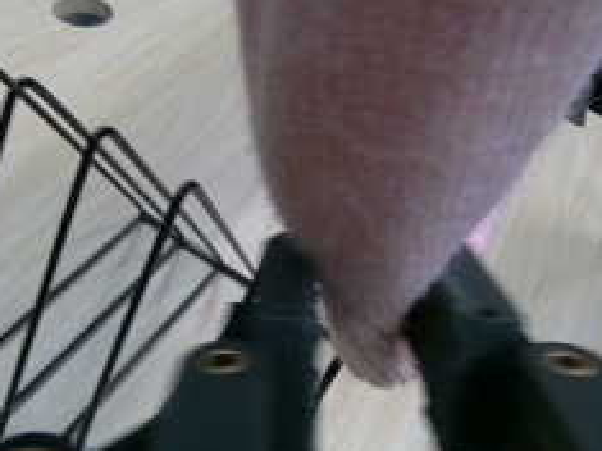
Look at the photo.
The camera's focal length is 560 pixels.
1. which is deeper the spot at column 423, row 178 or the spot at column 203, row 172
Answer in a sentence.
The spot at column 203, row 172 is further away.
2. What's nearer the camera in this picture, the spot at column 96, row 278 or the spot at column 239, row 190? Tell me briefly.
Should be the spot at column 96, row 278.
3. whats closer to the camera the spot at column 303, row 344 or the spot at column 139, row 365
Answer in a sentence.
The spot at column 303, row 344 is nearer.
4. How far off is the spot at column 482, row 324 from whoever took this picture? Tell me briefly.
Around 3.0 inches.
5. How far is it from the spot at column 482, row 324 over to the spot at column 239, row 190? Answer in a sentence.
I get 13.4 inches.
